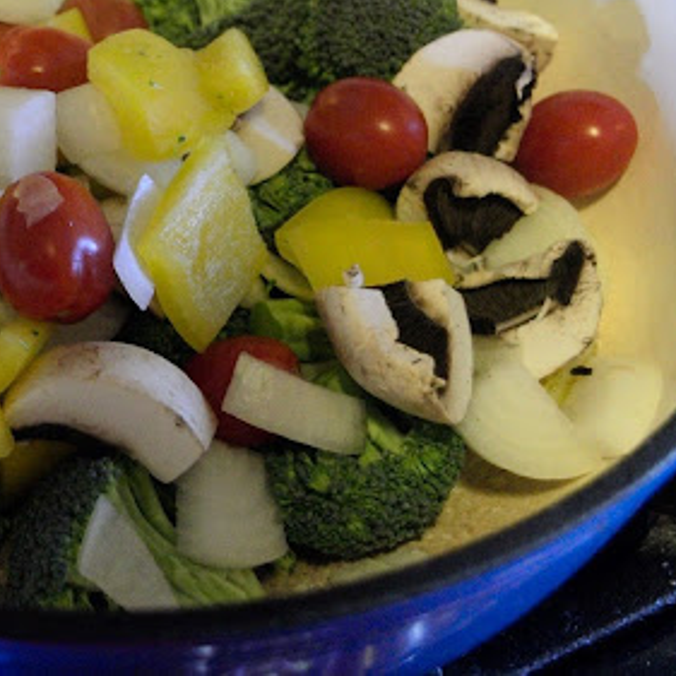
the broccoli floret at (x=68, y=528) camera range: 40.8 cm
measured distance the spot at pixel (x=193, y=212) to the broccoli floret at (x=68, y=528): 7.8 cm
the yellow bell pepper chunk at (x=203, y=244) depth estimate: 44.7 cm
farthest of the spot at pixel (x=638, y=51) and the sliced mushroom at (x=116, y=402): The spot at pixel (x=638, y=51)
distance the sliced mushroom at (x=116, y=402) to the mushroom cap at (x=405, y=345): 6.2 cm
